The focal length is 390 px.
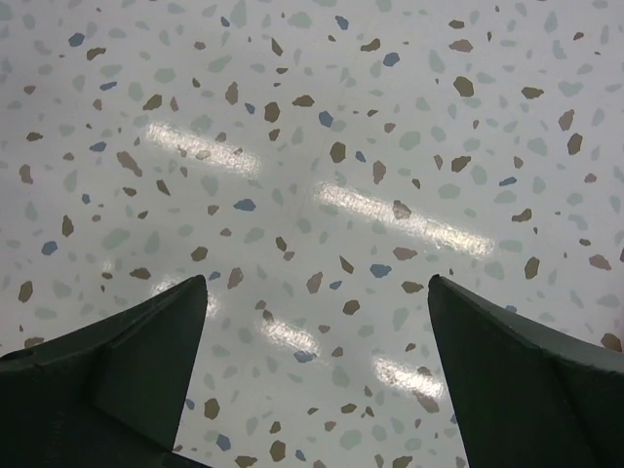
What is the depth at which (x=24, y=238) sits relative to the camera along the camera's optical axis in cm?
35.1

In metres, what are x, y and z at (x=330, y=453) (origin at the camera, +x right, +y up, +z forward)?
(0.009, -0.191, 0.341)

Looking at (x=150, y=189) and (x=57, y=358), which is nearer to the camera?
(x=57, y=358)

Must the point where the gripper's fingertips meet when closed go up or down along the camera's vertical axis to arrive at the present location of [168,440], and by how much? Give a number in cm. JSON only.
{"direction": "down", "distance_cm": 4.1}

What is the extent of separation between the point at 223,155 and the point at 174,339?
0.260 meters

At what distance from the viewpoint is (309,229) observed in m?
0.346

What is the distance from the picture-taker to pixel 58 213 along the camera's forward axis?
351mm

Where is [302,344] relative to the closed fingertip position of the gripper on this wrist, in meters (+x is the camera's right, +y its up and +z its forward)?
(-0.014, -0.076, 0.195)

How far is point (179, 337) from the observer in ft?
0.395

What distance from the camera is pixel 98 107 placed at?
352 millimetres

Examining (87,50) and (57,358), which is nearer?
(57,358)

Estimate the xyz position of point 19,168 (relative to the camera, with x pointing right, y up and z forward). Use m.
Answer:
(-0.280, 0.067, 0.353)

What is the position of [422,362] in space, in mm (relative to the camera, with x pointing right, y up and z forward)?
(92, -109, 342)

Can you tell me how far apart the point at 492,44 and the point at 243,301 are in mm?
326

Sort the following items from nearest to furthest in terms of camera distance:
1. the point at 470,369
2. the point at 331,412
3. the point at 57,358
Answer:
1. the point at 57,358
2. the point at 470,369
3. the point at 331,412

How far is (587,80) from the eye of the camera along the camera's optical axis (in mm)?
345

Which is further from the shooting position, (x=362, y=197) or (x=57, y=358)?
(x=362, y=197)

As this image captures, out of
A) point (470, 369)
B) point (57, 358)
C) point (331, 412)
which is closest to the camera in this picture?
point (57, 358)

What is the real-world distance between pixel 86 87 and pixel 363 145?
263mm

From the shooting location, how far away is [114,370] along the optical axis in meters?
0.083

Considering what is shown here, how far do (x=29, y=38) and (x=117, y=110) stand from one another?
108mm

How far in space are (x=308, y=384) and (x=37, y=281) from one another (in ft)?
0.875

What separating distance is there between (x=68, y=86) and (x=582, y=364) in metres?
0.434

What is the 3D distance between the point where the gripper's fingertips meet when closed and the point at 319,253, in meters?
0.196

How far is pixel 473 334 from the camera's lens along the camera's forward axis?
10.6 centimetres

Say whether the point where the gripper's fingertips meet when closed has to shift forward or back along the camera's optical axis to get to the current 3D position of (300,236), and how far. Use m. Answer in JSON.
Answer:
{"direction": "forward", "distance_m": 0.197}

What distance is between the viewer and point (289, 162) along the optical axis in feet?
1.142
